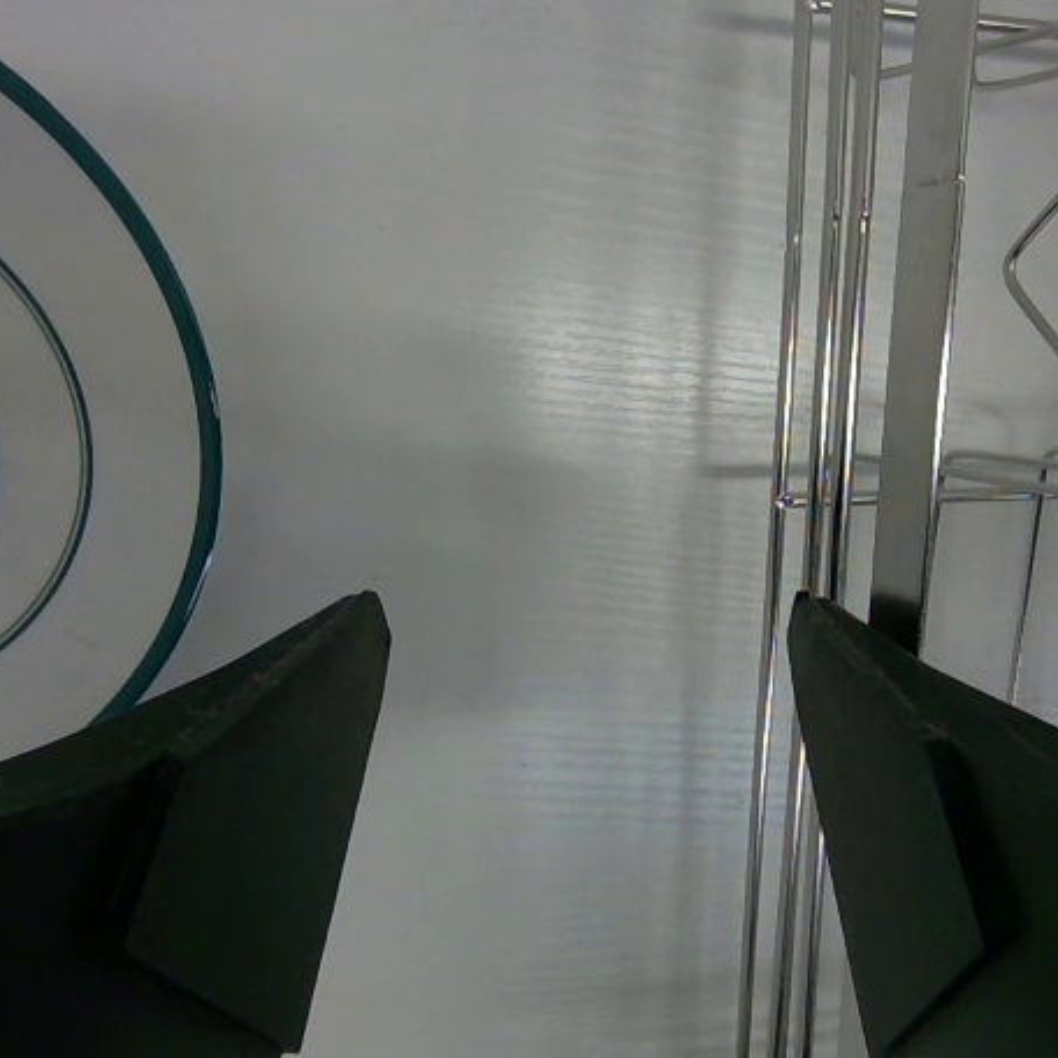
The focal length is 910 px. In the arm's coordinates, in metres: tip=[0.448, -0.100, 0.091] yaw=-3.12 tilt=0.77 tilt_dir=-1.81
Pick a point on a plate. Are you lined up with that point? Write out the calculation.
Plate: pixel (45, 407)
Spot straight below the gripper: (515, 533)
Error right in the picture ~ -0.102 m
Error up in the picture ~ 0.033 m
Picture right, in the arm's axes = (cos(yaw), sin(yaw)) = (cos(-3.12), sin(-3.12)) = (-1.000, -0.022)
Picture up, in the arm's axes = (-sin(yaw), cos(yaw)) = (0.022, -1.000)
Move = error right * picture right + error up * picture up = -0.102 * (-1.000, -0.022) + 0.033 * (0.022, -1.000) = (0.103, -0.031) m
New position = tip + move = (0.448, -0.100) + (0.103, -0.031) = (0.551, -0.131) m
Distance to move = sqrt(0.103**2 + (-0.031)**2) = 0.108 m
Lined up (within 0.02 m)? 0.108 >= 0.02, so no
